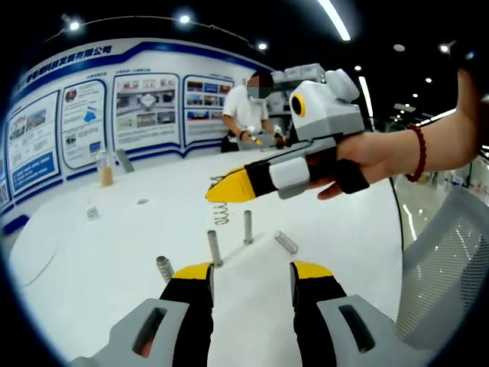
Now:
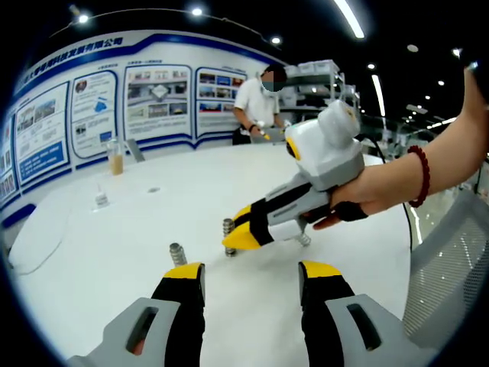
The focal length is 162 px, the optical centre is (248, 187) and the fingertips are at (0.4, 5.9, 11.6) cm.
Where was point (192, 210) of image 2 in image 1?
[180, 222]
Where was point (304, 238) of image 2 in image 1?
[291, 246]
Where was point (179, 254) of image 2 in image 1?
[165, 267]
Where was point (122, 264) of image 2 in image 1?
[113, 277]
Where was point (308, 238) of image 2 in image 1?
[295, 246]
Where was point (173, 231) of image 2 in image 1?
[161, 243]
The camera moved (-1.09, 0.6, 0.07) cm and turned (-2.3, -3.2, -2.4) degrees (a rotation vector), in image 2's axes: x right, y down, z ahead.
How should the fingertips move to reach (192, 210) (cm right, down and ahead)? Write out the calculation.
Match in image 1: (180, 222)
Lens distortion: small
Corrected for the turn = (180, 222) rotated by (2.3, 3.2, 2.4) degrees = (190, 212)
Shift in x = 190 − 192 = -2 px, too small to triangulate
Depth by eye ≈ 33.2 cm
Right of the camera ≈ -12.0 cm
Down from the camera ≈ 5.0 cm
Offset = (right, down, depth) − fingertips = (-12.0, 5.0, 33.2) − (0.4, 5.9, 11.6) = (-12.4, -0.9, 21.6) cm
Is that point where the fingertips would close? no
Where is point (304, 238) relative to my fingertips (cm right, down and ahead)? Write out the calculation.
Match in image 1: (291, 246)
Lens distortion: small
Corrected for the turn = (291, 246) rotated by (2.3, 3.2, 2.4) degrees = (298, 242)
Shift in x = 298 − 304 = -6 px, too small to triangulate
Depth by eye ≈ 23.1 cm
Right of the camera ≈ 8.7 cm
Down from the camera ≈ 7.9 cm
Offset = (right, down, depth) − fingertips = (8.7, 7.9, 23.1) − (0.4, 5.9, 11.6) = (8.3, 2.0, 11.5) cm
Is that point where the fingertips would close? no
